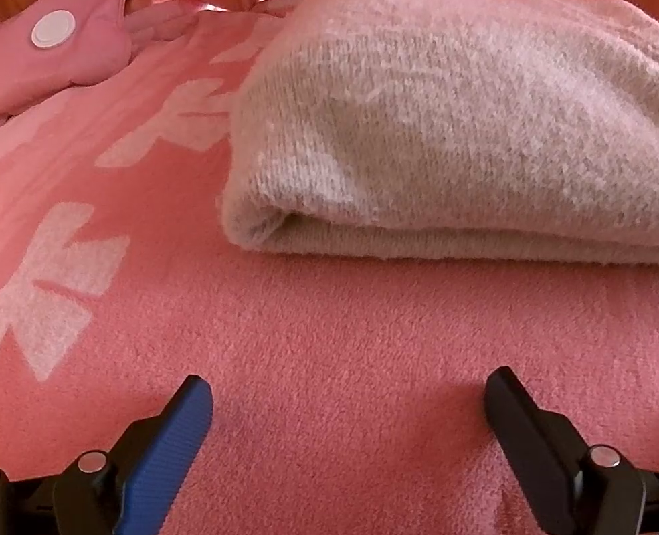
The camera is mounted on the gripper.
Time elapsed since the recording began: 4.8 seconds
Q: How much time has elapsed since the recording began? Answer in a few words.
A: 4.8 seconds
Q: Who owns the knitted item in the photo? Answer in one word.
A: Unknown
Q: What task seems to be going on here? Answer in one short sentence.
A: A gripper seems to be folding or handling a knitted garment.
Q: I'm trying to figure out if the white disc at (55, 31) or the grey knitted garment at (489, 130) is closer to the camera. Which?
A: The grey knitted garment
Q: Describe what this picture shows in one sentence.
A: A folded, fuzzy light-coloured knit item lies on a pink fabric with pale bow shapes, with two dark gripper fingers at the bottom of the view.
